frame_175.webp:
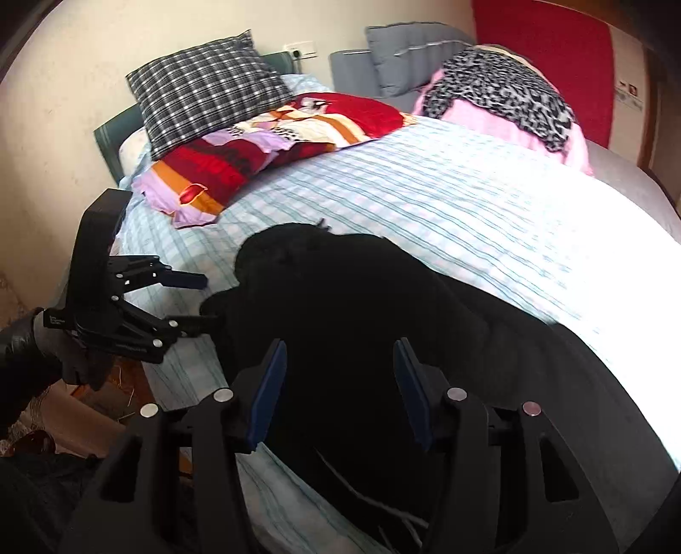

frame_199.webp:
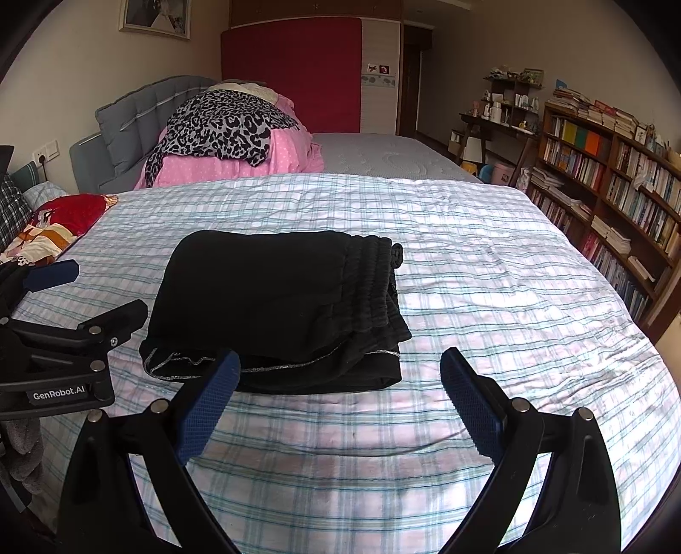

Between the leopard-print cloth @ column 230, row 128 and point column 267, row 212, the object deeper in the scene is the leopard-print cloth @ column 230, row 128.
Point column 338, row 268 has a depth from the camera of 26 cm.
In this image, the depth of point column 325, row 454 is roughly 18 cm.
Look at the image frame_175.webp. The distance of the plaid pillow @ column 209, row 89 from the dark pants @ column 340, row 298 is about 70 cm.
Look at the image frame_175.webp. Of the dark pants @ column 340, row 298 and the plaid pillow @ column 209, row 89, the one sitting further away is the plaid pillow.
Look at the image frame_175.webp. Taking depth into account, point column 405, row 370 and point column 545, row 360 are 17 cm apart.
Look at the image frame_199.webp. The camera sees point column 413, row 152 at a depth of 178 cm.
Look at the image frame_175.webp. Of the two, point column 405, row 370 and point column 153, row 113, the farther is point column 153, row 113.
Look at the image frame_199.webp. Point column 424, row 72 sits 399 cm from the camera.
